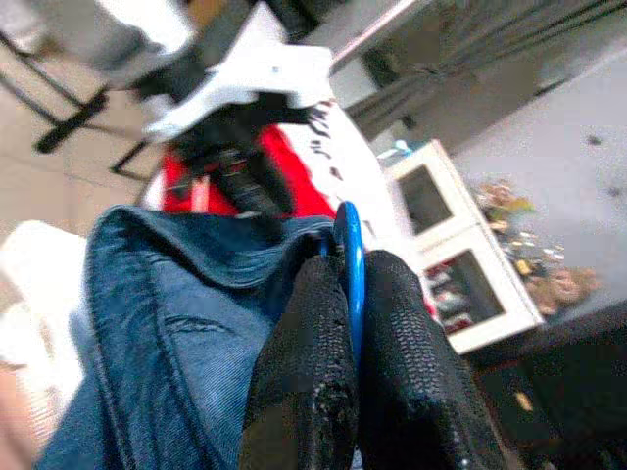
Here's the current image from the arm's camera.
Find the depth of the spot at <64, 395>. ~18.7 centimetres.
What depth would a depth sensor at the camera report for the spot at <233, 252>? ~26.4 centimetres.
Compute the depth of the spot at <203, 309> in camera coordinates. ~19.9 centimetres.
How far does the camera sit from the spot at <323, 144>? ~80.9 centimetres.
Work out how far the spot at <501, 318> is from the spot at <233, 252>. ~118.3 centimetres.
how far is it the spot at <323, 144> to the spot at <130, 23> ~61.8 centimetres.
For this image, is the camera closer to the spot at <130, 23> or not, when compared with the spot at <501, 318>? Yes.
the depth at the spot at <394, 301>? ~7.1 centimetres.
